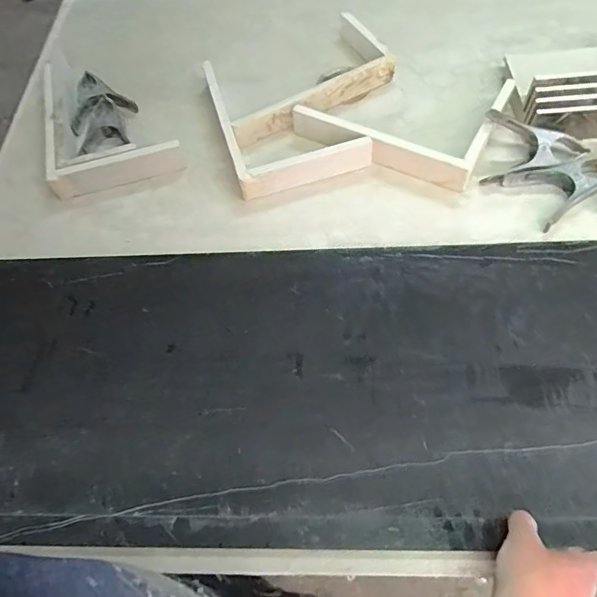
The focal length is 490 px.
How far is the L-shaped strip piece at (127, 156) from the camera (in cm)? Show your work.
Edges: (43, 81), (185, 166)
Physical span ≈ 29.9 cm
Span in the image = sqrt((185 - 43)^2 + (166 - 81)^2) = 165 px
Depth = focal length * physical span / span in the image = 490 * 29.9 / 165 = 88.8 cm
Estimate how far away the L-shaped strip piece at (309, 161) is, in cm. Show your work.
Edges: (207, 60), (249, 200)
Physical span ≈ 24.7 cm
Span in the image = sqrt((249 - 207)^2 + (200 - 60)^2) = 146 px
Depth = focal length * physical span / span in the image = 490 * 24.7 / 146 = 82.9 cm
